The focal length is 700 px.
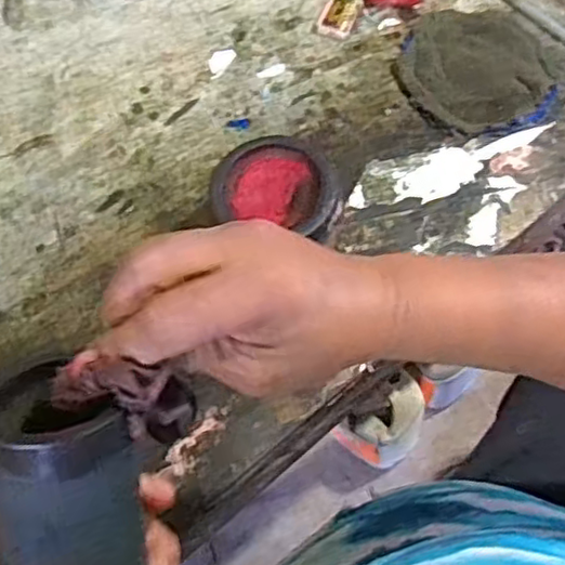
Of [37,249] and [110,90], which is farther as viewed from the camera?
[110,90]

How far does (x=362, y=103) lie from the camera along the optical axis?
73.3cm

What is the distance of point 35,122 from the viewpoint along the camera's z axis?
0.775 meters

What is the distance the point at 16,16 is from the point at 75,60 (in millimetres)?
108

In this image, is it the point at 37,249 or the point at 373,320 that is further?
the point at 37,249

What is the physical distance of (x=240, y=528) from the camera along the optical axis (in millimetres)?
1083

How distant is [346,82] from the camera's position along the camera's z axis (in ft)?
2.447

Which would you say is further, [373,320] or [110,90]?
[110,90]

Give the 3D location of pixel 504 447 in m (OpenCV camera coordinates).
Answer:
(0.206, 0.151, 0.645)

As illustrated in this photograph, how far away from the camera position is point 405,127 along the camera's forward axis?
71.3 cm

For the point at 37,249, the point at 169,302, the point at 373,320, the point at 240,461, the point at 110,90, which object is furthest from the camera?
the point at 110,90

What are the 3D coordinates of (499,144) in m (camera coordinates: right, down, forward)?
(0.224, -0.142, 0.690)

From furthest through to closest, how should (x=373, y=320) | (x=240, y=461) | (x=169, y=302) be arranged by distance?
(x=240, y=461)
(x=373, y=320)
(x=169, y=302)

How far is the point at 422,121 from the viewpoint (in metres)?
0.712

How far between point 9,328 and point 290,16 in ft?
1.471

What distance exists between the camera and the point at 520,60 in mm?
719

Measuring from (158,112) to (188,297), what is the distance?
522 millimetres

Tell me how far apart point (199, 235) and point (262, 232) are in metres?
0.027

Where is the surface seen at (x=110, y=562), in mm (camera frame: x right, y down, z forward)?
(-70, 117, 327)

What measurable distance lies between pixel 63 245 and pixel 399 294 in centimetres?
45.2

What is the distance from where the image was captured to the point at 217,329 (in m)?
0.283

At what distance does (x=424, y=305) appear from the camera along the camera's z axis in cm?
33.4

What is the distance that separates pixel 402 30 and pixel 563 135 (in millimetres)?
222
